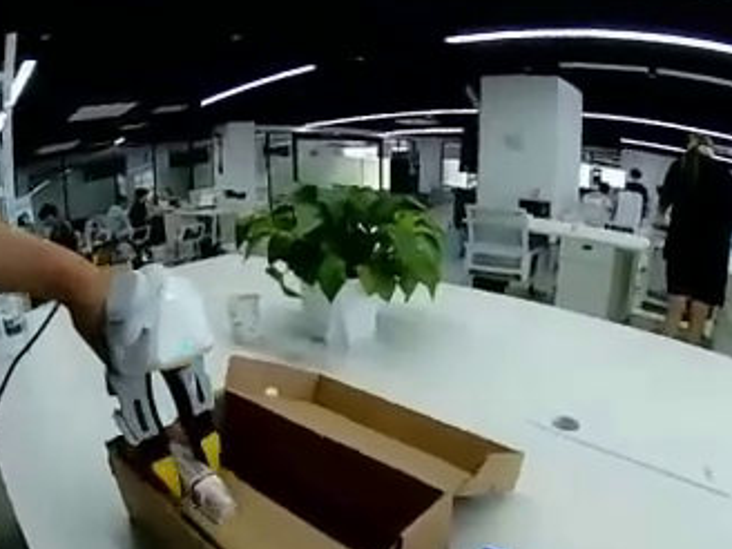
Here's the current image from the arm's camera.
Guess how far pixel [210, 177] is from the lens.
6.58 meters from the camera.

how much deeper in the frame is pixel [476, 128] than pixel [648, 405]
Pixel [476, 128] is farther by 5.30 meters.

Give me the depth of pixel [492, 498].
Close to 0.43 meters.

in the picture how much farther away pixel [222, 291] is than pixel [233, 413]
It's 0.88 meters farther away.

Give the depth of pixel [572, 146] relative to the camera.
The camera is 5.50 meters from pixel [572, 146].

